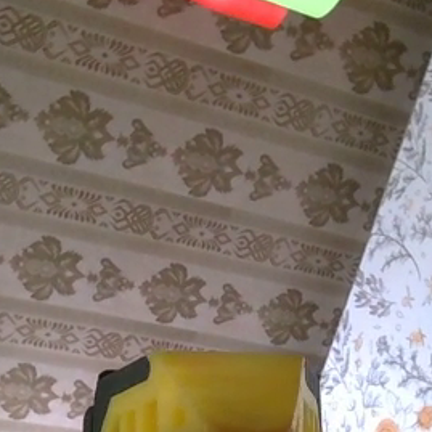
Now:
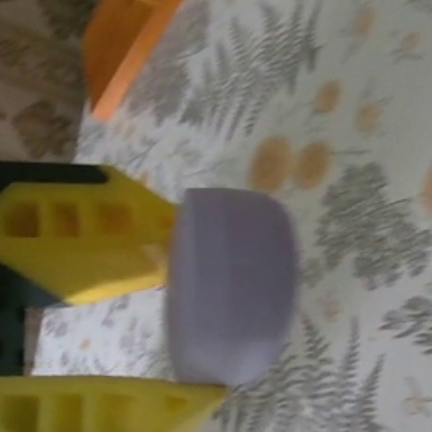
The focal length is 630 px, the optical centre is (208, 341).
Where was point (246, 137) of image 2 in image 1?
out of view
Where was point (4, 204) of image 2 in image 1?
out of view
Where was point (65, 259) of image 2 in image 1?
out of view
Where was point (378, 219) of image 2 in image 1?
out of view
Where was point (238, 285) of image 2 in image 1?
out of view
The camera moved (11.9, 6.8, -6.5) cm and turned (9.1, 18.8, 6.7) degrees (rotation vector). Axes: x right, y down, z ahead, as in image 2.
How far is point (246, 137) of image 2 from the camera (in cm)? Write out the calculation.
In image 1: out of view, so can't triangulate
Estimated depth ≈ 42.7 cm
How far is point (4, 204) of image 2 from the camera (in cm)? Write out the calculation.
In image 1: out of view, so can't triangulate
Estimated depth ≈ 16.3 cm
